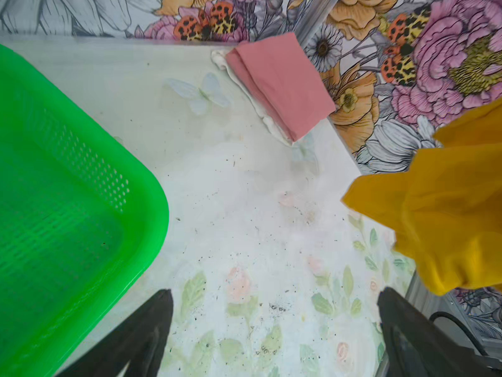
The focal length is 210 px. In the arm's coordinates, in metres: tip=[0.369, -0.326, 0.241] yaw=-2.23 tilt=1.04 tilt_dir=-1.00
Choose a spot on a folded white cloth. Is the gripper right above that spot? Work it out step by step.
Folded white cloth: pixel (266, 120)
Where the gripper would land: (183, 303)
Offset right in the image ≈ 0.108 m
Offset up in the image ≈ 0.326 m
Image right, in the arm's axes = (cos(yaw), sin(yaw)) = (cos(-2.23), sin(-2.23)) = (-0.612, -0.790)
Image up, in the arm's axes = (-sin(yaw), cos(yaw)) = (0.790, -0.612)
Move = offset right * image right + offset up * image up = 0.108 * (-0.612, -0.790) + 0.326 * (0.790, -0.612) = (0.191, -0.285) m
New position = tip + move = (0.369, -0.326) + (0.191, -0.285) = (0.560, -0.611) m
Distance to move = sqrt(0.191^2 + (-0.285)^2) = 0.343 m
Lined up (within 0.02 m)? 0.343 >= 0.02, so no
